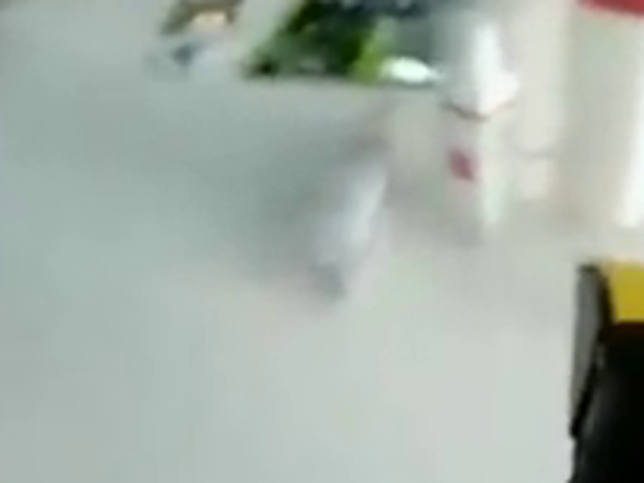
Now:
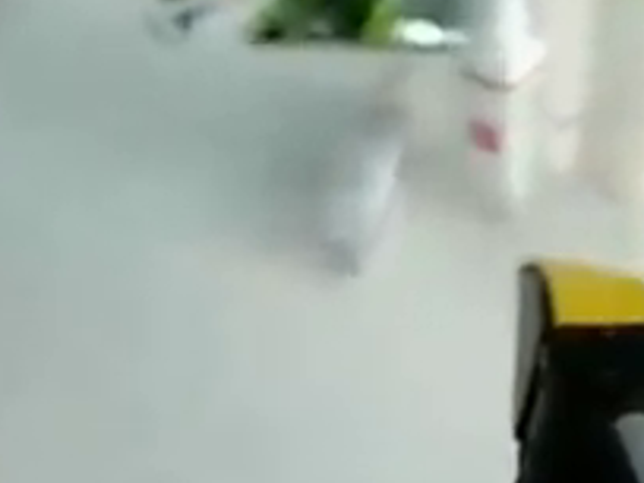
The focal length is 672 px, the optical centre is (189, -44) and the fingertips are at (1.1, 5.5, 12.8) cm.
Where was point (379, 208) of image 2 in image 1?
[364, 236]
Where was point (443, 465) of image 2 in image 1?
out of view
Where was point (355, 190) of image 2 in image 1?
[341, 215]
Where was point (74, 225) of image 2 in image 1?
[71, 249]
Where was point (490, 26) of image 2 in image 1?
[466, 62]
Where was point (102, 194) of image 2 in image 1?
[99, 219]
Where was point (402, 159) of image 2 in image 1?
[387, 188]
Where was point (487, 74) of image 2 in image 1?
[463, 105]
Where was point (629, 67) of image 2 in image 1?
[598, 103]
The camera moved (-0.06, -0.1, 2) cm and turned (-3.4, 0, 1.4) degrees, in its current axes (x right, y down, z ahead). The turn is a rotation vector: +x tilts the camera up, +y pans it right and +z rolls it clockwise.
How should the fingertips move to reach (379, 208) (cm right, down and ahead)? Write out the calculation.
Same point in image 1: (364, 236)
Lens distortion: too large to triangulate
Depth by eye ≈ 26.5 cm
Right of the camera ≈ 8.1 cm
Down from the camera ≈ 10.8 cm
From the fingertips = (right, down, depth) − fingertips = (8.1, 10.8, 26.5) − (1.1, 5.5, 12.8) = (7.0, 5.3, 13.7) cm
Between the fingers? no
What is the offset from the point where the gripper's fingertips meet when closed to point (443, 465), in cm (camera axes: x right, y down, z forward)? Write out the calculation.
Same point in image 1: out of view, so can't triangulate
Depth by eye ≈ 16.9 cm
Right of the camera ≈ 8.7 cm
Down from the camera ≈ 17.5 cm
From the fingertips = (right, down, depth) − fingertips = (8.7, 17.5, 16.9) − (1.1, 5.5, 12.8) = (7.6, 12.0, 4.1) cm
Between the fingers? no
